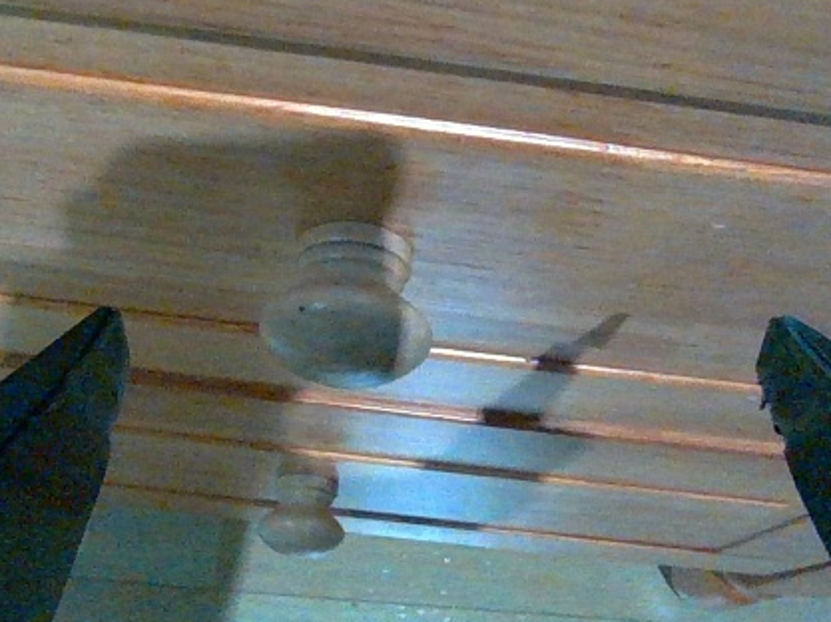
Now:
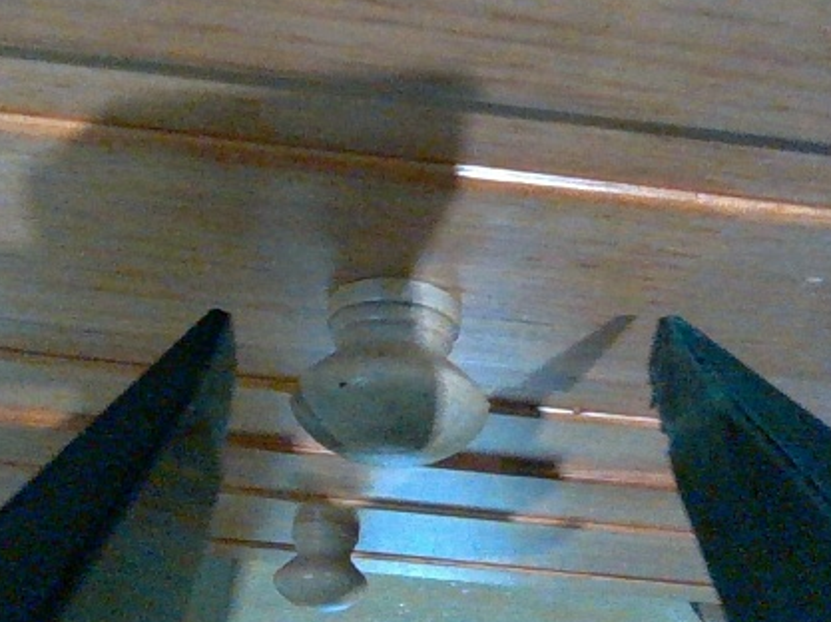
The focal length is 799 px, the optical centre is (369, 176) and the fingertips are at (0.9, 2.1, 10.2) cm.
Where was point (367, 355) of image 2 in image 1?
[324, 284]
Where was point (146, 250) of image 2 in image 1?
[139, 195]
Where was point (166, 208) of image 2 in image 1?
[152, 155]
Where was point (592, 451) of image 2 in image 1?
[554, 401]
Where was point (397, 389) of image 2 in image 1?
[350, 313]
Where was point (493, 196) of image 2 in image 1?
[429, 144]
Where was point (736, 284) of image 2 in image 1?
[650, 229]
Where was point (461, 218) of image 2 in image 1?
[404, 165]
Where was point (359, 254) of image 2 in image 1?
[320, 199]
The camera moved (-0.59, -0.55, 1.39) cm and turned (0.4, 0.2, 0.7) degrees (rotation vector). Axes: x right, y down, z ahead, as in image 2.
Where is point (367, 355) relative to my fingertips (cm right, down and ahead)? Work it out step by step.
Same point in image 1: (324, 284)
Lens distortion: small
Corrected for the turn = (324, 284) rotated by (-0.4, -0.2, -0.7) degrees = (323, 290)
Shift in y = 290 - 355 = -65 px
Pixels from centre = 290 - 176 = 114 px
Depth = (focal length * move down - pixels from centre * move ahead) / shift = (799 * (-0.55) - 114 * 1.39) / (-65) = (-439.45 - 158.46) / (-65) = -597.91 / (-65) = 9.2 cm
Right of the camera = (x - centre x) * depth / focal length = (367 - 369) * 9.2 / 799 = 0.0 cm
Down from the camera = (y - centre y) * depth / focal length = (355 - 176) * 9.2 / 799 = 2.1 cm
From the fingertips = (right, down, depth) - fingertips = (0.0, 2.1, 9.2) - (0.9, 2.1, 10.2) = (-0.9, 0.0, -1.0) cm
Between the fingers? yes
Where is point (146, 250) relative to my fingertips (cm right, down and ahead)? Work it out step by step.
Same point in image 1: (139, 195)
Lens distortion: small
Corrected for the turn = (139, 195) rotated by (-0.4, -0.2, -0.7) degrees = (136, 203)
Shift in y = 203 - 250 = -47 px
Pixels from centre = 203 - 176 = 27 px
Depth = (focal length * move down - pixels from centre * move ahead) / shift = (799 * (-0.55) - 27 * 1.39) / (-47) = (-439.45 - 37.53) / (-47) = -476.98 / (-47) = 10.1 cm
Right of the camera = (x - centre x) * depth / focal length = (146 - 369) * 10.1 / 799 = -2.8 cm
Down from the camera = (y - centre y) * depth / focal length = (250 - 176) * 10.1 / 799 = 0.9 cm
From the fingertips = (right, down, depth) - fingertips = (-2.8, 0.9, 10.1) - (0.9, 2.1, 10.2) = (-3.7, -1.2, -0.1) cm
Between the fingers? maybe
